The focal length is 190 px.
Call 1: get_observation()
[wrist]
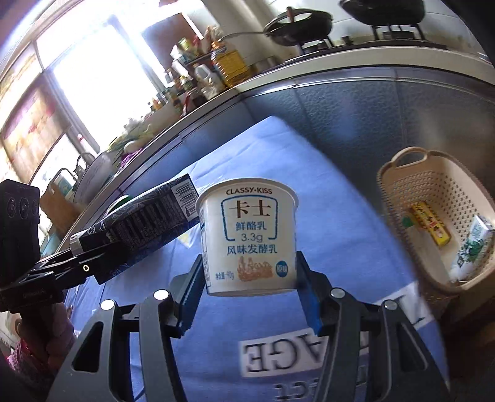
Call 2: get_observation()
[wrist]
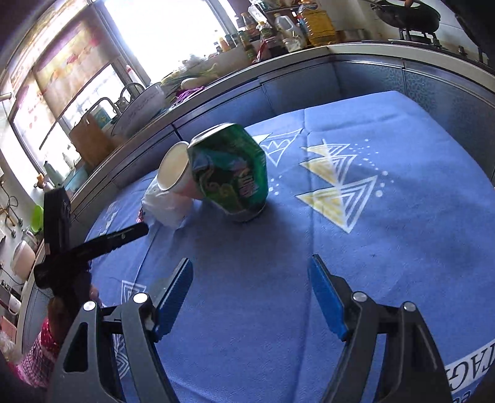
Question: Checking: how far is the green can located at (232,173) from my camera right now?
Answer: 19.5cm

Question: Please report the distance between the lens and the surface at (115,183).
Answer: 69.7cm

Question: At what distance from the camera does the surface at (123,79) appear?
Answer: 83.8cm

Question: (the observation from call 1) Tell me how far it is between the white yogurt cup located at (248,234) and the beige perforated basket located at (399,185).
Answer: 38.9cm

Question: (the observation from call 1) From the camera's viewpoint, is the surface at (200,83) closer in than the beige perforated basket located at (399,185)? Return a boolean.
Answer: false

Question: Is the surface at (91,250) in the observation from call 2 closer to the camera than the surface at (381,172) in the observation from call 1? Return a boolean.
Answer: true

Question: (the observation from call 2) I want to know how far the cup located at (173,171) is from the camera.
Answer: 24.1cm

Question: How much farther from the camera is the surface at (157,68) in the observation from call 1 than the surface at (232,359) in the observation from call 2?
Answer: 88.2cm

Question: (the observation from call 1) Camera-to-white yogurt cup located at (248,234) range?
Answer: 8.8cm

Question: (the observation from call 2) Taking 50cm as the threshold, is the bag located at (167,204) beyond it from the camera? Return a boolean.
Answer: false

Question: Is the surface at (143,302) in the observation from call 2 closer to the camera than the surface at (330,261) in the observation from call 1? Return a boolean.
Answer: true

